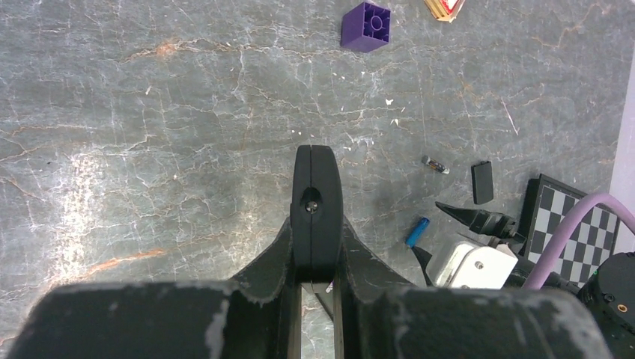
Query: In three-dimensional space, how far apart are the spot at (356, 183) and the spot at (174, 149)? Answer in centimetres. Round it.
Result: 19 cm
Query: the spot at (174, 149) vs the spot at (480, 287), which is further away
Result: the spot at (174, 149)
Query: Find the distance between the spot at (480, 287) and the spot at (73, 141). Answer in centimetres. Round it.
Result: 32 cm
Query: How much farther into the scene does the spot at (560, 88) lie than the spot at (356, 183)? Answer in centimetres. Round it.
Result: 18 cm
